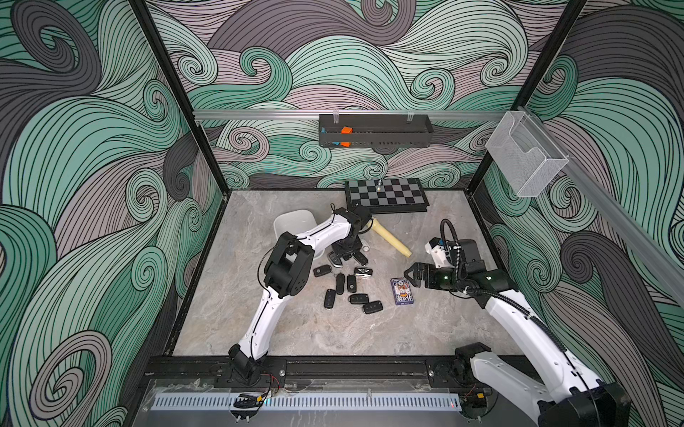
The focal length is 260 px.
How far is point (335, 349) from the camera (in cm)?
79.6
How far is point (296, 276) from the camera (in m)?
0.580
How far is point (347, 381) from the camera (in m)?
0.735
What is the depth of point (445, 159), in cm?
116.0
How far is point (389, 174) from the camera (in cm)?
121.3
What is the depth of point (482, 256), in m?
1.008
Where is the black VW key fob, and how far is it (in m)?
(325, 269), 0.959 m
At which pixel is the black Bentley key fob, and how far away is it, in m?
(359, 271), 0.952 m
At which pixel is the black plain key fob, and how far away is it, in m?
(340, 277), 0.936 m
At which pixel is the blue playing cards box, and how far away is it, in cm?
(400, 286), 90.3 cm
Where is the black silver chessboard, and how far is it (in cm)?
(371, 196), 116.4 cm
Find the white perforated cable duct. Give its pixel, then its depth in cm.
(363, 402), 70.7 cm
